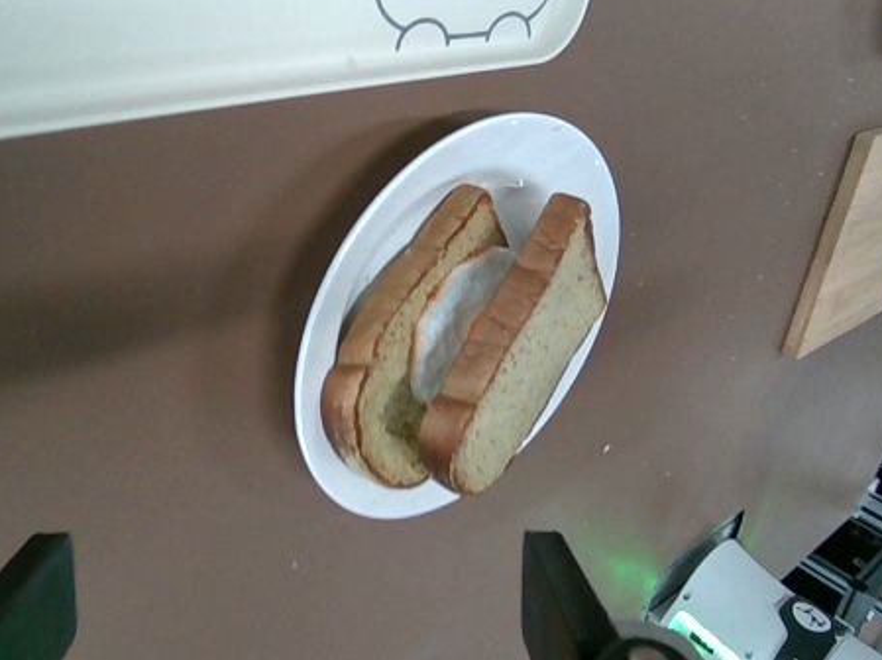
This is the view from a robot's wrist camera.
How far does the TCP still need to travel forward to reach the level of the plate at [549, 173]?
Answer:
23.8 centimetres
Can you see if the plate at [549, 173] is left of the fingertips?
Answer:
No
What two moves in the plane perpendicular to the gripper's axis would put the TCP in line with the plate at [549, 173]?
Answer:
Right by 11.4 centimetres; up by 8.6 centimetres
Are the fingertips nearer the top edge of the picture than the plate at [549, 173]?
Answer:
No
